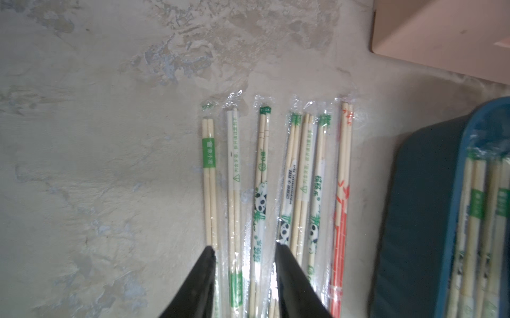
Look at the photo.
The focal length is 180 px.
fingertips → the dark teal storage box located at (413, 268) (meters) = 0.14
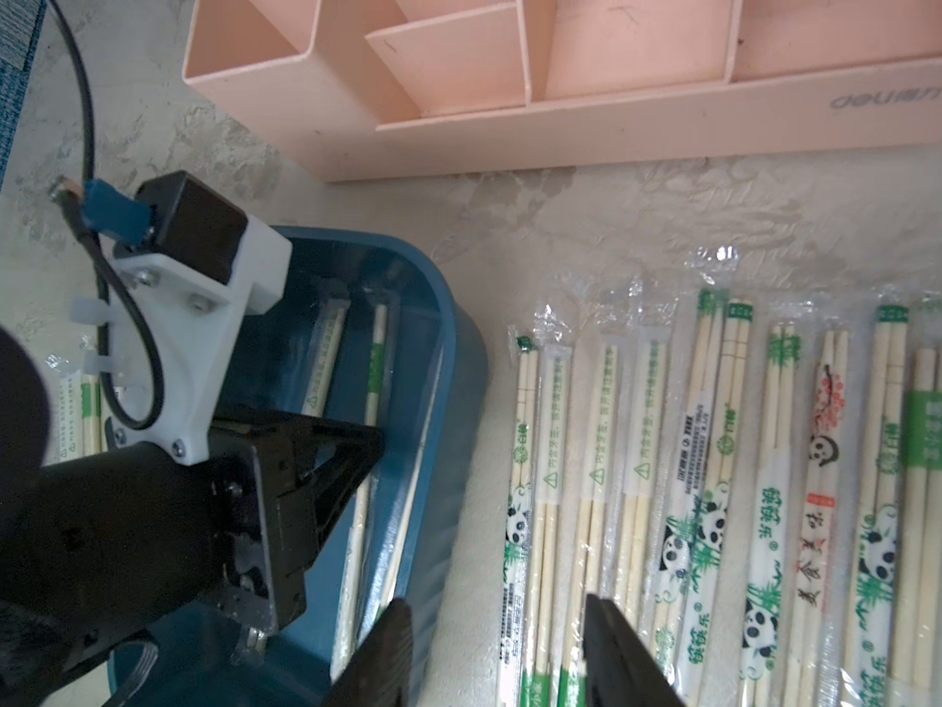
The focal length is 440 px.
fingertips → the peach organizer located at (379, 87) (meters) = 0.23
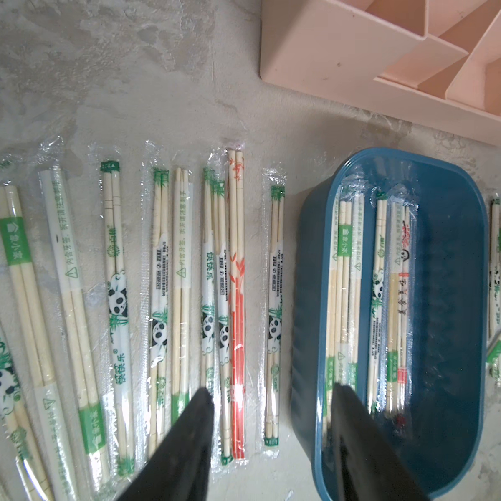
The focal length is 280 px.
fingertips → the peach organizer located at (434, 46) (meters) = 0.26
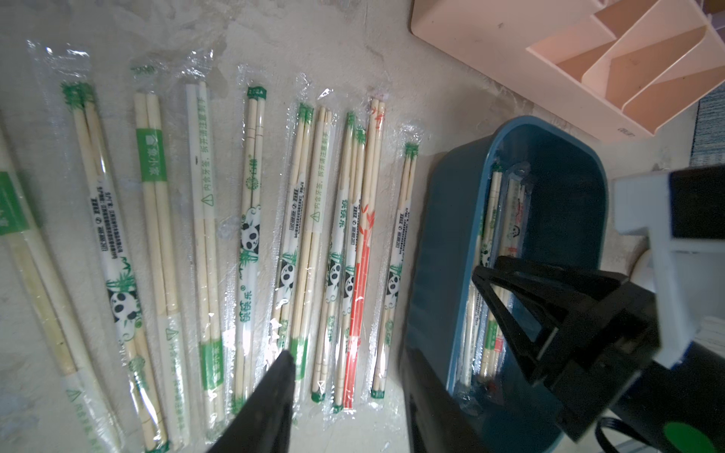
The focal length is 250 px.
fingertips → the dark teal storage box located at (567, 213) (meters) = 0.26
